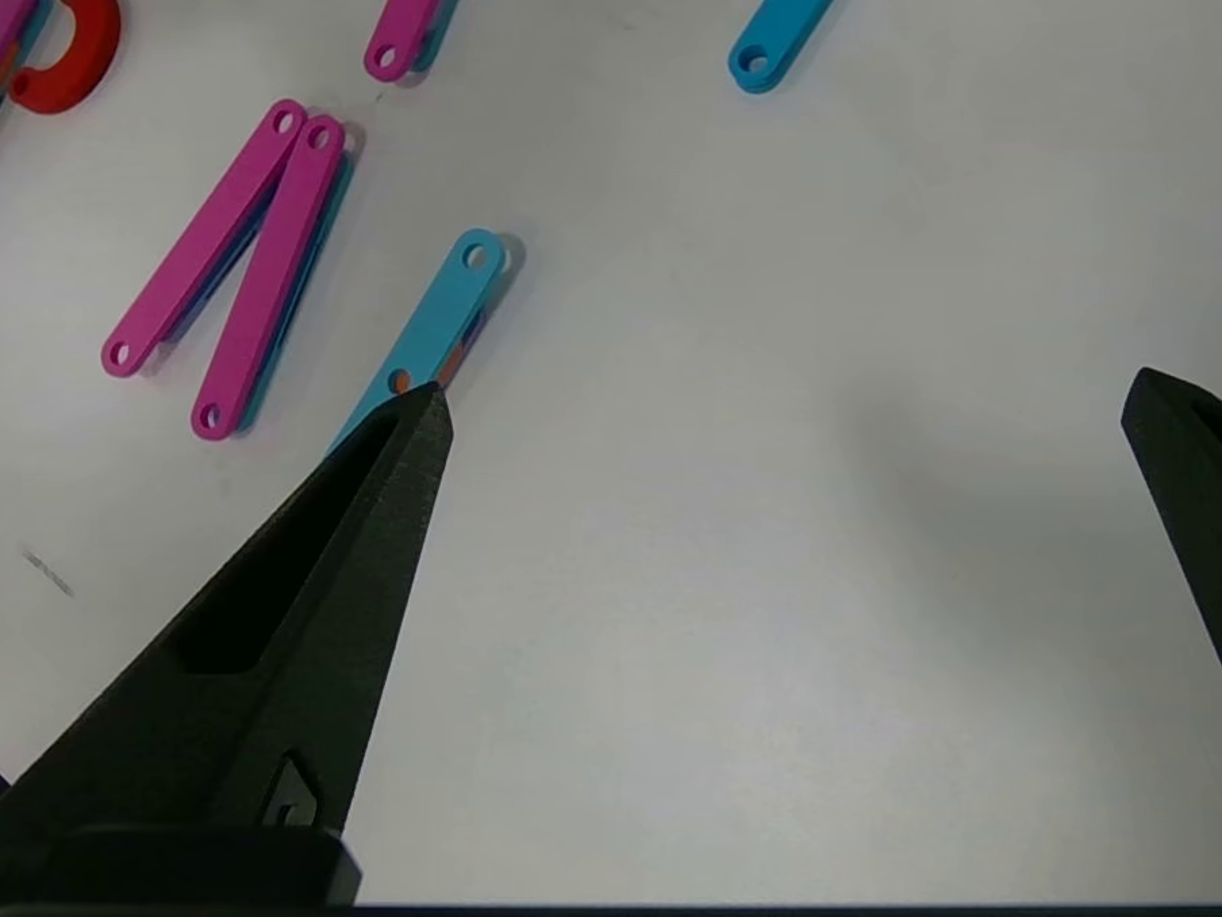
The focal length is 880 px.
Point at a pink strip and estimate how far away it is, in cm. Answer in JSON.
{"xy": [308, 177], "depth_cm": 32.8}
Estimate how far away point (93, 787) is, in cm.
6.7
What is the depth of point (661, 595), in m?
0.271
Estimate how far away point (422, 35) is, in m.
0.327
